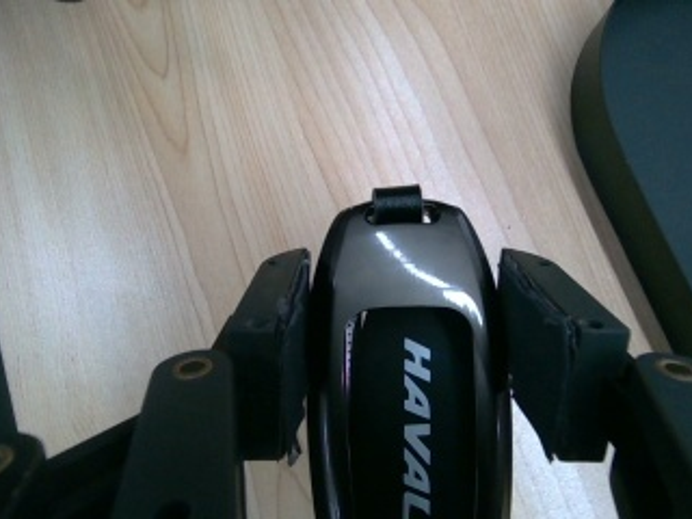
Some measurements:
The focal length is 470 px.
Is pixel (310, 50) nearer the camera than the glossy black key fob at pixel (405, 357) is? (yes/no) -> no
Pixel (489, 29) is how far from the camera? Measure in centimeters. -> 21.7 cm
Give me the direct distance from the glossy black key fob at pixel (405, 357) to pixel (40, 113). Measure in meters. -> 0.223 m
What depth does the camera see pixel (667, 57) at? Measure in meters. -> 0.210 m
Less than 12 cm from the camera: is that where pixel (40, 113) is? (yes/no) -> no
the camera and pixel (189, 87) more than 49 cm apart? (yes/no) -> no
